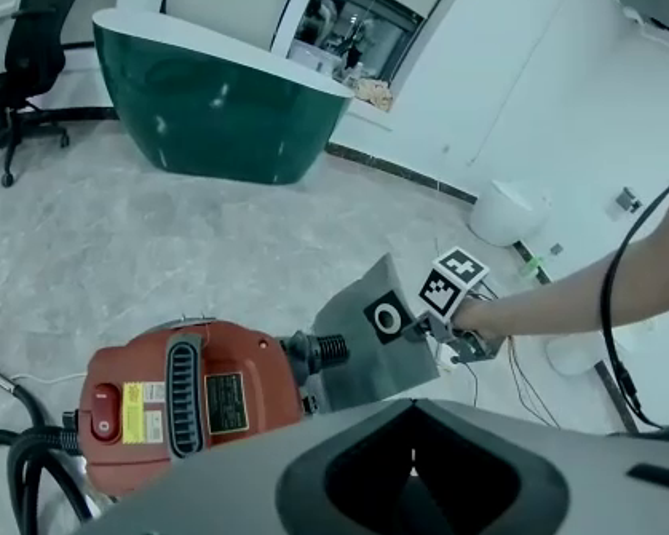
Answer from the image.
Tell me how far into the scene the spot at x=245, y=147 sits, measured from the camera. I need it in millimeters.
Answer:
1056 mm
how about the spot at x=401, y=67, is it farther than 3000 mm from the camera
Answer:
No
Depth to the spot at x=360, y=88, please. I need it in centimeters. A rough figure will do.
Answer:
147 cm
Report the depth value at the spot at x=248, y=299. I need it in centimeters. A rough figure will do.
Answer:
81 cm
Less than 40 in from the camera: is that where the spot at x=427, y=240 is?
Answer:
No
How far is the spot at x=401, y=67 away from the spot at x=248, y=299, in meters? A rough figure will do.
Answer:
1.80 m
